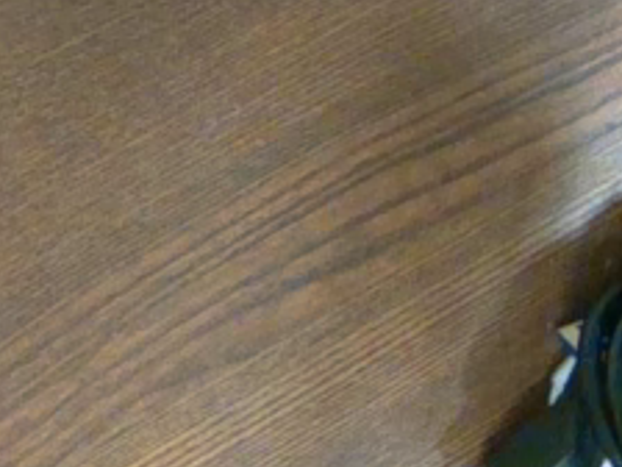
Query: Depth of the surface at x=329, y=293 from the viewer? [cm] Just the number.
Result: 28.4
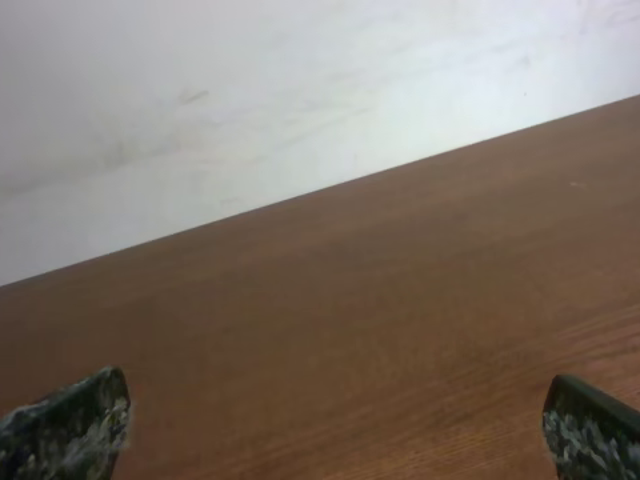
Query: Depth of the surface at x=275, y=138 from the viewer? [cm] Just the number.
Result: 59.7
